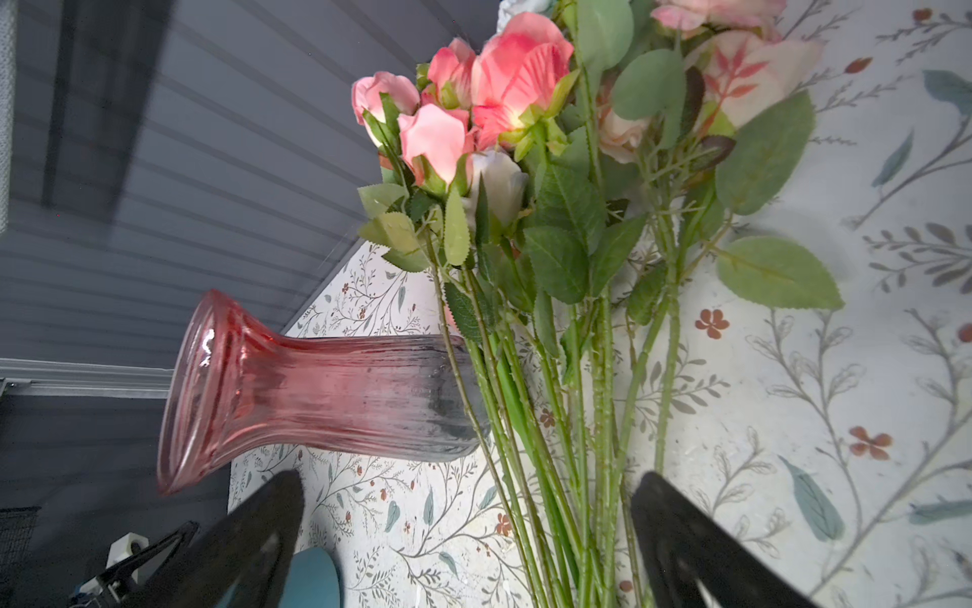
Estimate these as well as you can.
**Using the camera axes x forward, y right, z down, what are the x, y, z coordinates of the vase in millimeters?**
(226, -70, 62)

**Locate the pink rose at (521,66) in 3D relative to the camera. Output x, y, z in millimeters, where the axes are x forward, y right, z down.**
(202, 32, -127)

